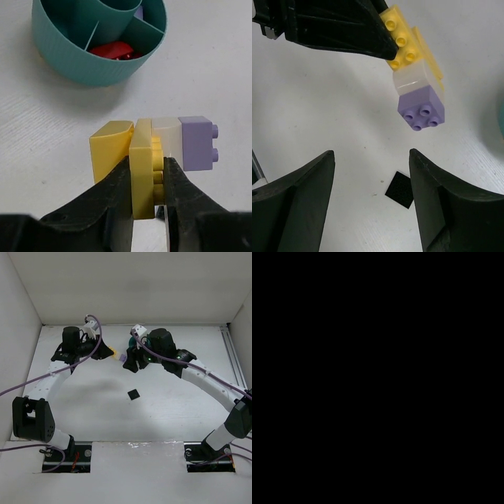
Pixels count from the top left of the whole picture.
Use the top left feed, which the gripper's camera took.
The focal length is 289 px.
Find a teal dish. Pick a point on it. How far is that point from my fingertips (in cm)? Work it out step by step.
Where the fingertips would meet: at (148, 162), depth ≈ 14.9 cm
Teal dish: at (62, 60), depth ≈ 31.4 cm
Ahead = object depth − fingertip depth = 31.4 − 14.9 = 16.5 cm
Right of the fingertips ≈ -10.0 cm
Down from the fingertips ≈ -9.3 cm
Straight-line distance = √(ahead² + right² + down²) = √(16.5² + (-10.0)² + (-9.3)²) = 21.4 cm
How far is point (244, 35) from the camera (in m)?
0.557
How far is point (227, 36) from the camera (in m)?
0.534
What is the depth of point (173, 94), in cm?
44.0
